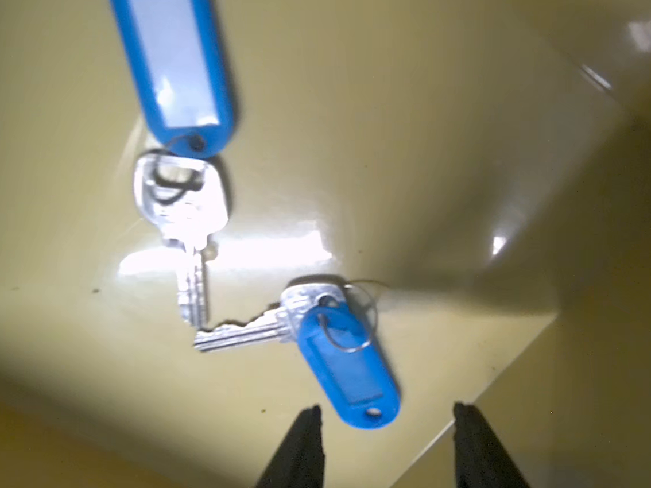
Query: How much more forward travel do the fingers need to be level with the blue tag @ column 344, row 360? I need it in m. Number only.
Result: 0.027
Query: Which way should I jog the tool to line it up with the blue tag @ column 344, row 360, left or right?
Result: left
